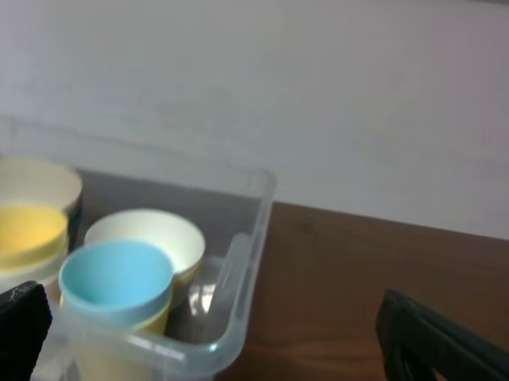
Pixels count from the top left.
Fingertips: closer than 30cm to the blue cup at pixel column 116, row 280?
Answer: Yes
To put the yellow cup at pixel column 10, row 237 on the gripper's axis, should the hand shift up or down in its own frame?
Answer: down
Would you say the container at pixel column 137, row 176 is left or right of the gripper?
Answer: left
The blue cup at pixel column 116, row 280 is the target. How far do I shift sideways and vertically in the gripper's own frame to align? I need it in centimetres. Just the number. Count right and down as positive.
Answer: (-7.0, 10.0)
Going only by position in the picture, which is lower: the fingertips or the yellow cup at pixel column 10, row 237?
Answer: The fingertips
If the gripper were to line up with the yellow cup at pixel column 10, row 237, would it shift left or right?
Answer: left
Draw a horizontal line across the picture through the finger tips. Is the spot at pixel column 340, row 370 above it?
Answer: No
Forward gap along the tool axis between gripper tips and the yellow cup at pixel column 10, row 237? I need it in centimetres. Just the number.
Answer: 15.3
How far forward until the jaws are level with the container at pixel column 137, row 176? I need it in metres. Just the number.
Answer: 0.327
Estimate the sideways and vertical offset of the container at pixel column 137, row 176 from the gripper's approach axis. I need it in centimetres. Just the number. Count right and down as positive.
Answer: (-9.1, 9.3)
